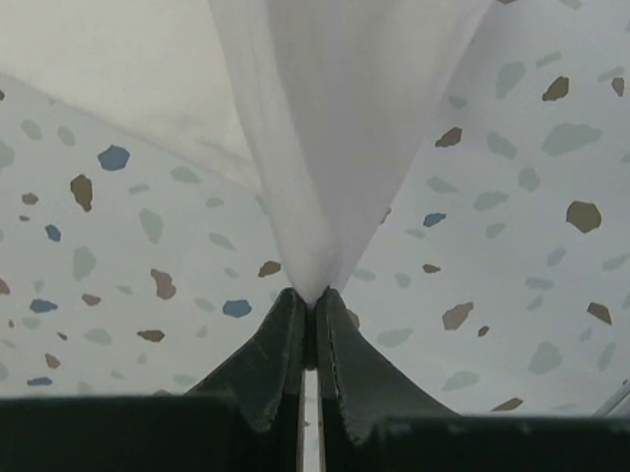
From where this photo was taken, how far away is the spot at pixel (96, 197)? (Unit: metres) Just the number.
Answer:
0.280
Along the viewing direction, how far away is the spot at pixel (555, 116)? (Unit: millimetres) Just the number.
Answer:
248
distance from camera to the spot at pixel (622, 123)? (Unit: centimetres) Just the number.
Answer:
24.7
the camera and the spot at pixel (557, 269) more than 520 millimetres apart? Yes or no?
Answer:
No.
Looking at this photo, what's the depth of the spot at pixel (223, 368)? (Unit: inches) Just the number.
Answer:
3.6
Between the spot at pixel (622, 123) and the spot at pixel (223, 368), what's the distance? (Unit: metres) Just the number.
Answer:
0.227
